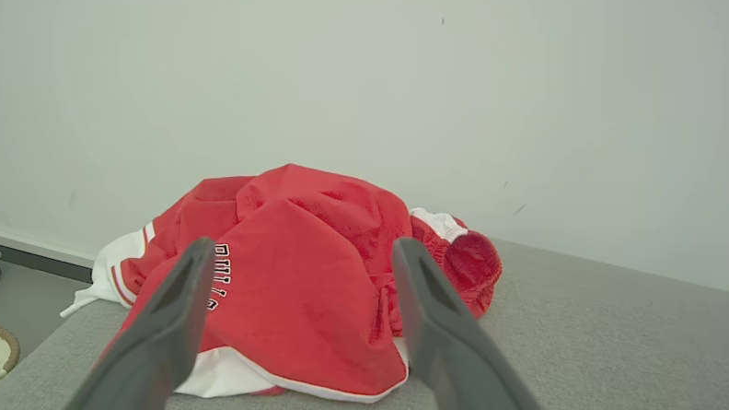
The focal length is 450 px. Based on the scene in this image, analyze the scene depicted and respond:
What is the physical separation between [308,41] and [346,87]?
85 mm

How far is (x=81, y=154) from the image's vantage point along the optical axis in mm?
731

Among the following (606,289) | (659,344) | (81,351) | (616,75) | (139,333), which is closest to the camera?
(139,333)

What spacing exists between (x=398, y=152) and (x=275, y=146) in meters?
0.189

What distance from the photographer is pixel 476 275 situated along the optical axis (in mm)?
406

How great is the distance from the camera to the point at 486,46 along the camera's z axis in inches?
24.54

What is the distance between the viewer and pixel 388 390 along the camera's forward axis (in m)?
0.292

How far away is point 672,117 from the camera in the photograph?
0.643 meters

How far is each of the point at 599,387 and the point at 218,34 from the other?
0.611 metres

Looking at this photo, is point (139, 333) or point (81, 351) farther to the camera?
point (81, 351)

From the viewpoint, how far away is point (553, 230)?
0.719 m

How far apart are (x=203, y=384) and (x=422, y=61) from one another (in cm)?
50.9

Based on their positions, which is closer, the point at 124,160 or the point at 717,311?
the point at 717,311

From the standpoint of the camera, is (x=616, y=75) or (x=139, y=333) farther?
(x=616, y=75)

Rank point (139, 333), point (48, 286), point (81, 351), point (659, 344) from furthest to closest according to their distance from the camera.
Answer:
1. point (48, 286)
2. point (659, 344)
3. point (81, 351)
4. point (139, 333)

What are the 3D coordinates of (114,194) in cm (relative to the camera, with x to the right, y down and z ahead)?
(-44.9, -1.8, 75.9)

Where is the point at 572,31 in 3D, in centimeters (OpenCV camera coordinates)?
(26.5, -22.1, 61.0)

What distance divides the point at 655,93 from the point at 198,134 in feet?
2.127

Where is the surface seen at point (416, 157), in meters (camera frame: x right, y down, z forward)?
(0.077, -0.071, 0.687)

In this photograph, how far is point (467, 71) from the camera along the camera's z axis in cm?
63.7

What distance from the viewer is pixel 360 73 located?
0.646m

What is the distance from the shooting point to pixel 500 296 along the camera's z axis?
1.435 ft

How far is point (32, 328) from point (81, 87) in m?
0.470
